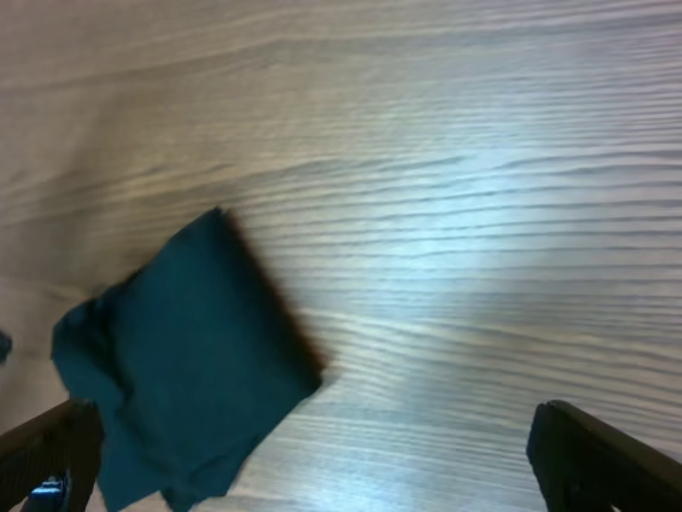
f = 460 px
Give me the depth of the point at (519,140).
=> ~32.6 centimeters
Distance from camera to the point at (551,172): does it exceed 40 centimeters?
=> no
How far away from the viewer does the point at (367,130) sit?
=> ~35.9 centimeters
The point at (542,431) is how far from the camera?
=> ~9.4 centimeters
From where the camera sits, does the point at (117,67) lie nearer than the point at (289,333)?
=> no
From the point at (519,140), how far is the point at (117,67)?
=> ~37.0 centimeters
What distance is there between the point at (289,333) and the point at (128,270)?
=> ~17.9 centimeters
